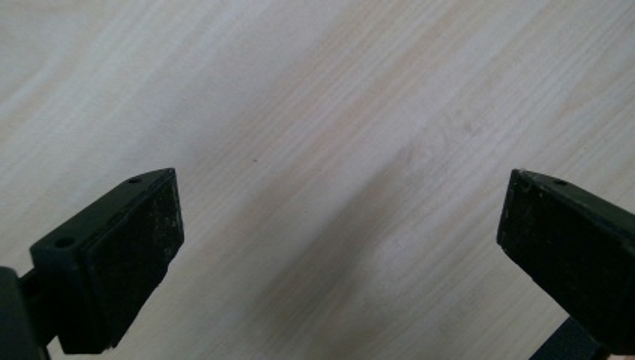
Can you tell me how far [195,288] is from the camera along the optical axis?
0.13 meters

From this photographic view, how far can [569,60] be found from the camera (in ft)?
0.46

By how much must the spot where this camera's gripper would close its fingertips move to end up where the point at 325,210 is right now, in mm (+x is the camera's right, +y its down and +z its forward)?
(-7, 11, 22)

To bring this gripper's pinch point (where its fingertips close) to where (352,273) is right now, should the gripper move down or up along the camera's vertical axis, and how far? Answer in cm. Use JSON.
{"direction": "down", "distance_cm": 3.7}

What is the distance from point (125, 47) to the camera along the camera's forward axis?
0.413 feet

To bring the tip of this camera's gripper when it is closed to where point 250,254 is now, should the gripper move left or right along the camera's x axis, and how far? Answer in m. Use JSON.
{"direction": "left", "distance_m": 0.037}

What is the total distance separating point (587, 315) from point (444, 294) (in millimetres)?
74

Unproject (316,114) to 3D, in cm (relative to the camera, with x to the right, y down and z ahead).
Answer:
(0.0, -2.7, 13.3)

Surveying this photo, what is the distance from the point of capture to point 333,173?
0.439 feet

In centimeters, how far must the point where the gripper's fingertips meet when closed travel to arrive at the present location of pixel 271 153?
3.7

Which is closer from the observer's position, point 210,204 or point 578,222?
point 578,222

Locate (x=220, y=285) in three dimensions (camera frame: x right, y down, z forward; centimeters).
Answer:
(-3.9, 4.3, 13.1)

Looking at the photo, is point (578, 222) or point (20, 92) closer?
point (578, 222)

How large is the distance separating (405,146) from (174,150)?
9.4 centimetres

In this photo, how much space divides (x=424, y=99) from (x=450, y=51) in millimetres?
23

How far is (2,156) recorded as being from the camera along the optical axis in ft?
0.40

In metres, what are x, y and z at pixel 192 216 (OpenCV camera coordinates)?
(-0.050, 0.015, 0.130)

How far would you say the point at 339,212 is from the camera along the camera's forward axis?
0.441 ft

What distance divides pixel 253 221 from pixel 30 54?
0.347 ft

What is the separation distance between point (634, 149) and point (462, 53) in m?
0.09

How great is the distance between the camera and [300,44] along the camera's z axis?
0.13 m

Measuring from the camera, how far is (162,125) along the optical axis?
12.8cm

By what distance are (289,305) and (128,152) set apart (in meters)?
0.09

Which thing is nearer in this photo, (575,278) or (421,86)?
(575,278)

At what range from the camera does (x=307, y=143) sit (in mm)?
133
